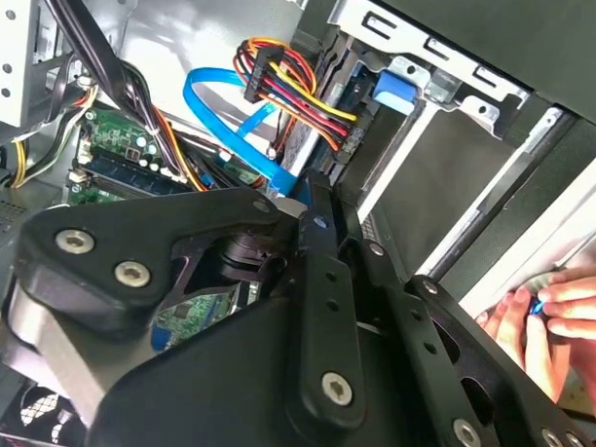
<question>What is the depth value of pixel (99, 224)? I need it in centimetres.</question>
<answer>7.5 cm.</answer>
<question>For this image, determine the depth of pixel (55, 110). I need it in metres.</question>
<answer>0.237 m.</answer>
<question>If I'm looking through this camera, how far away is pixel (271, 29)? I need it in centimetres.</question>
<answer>28.6 cm.</answer>
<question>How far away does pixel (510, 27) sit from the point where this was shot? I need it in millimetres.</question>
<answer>130 mm.</answer>
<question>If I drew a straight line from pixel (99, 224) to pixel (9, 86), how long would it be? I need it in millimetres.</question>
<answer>119 mm.</answer>
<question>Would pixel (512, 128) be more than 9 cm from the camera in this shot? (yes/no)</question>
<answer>Yes.</answer>
